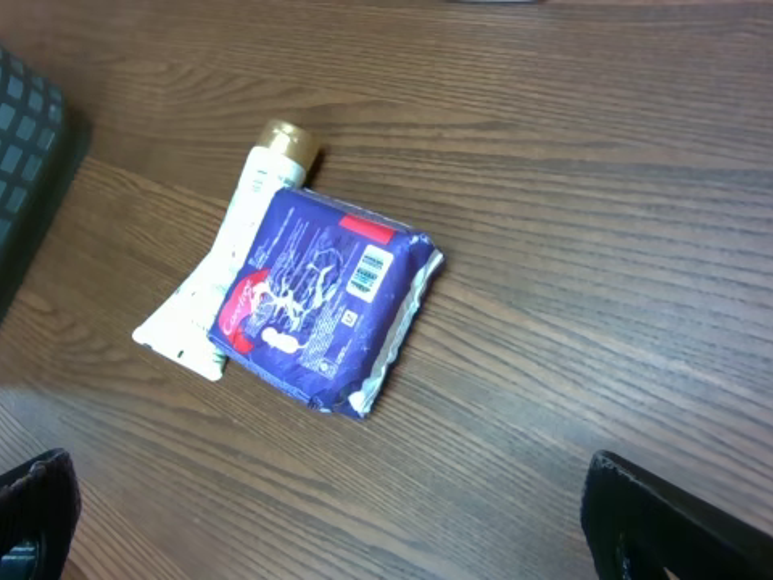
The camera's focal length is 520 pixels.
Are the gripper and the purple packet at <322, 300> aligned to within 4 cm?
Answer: no
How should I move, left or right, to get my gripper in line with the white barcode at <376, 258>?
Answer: right
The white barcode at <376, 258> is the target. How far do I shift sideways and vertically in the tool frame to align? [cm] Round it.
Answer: right: 3 cm and down: 5 cm
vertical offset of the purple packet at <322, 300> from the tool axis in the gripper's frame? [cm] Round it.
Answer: down: 8 cm
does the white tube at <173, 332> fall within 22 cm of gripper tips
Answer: no
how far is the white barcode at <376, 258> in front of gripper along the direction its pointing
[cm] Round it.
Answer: around 23 cm
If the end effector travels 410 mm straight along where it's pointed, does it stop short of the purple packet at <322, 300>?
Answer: no
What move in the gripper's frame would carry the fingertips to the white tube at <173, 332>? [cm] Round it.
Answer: left: 12 cm, down: 13 cm and forward: 29 cm
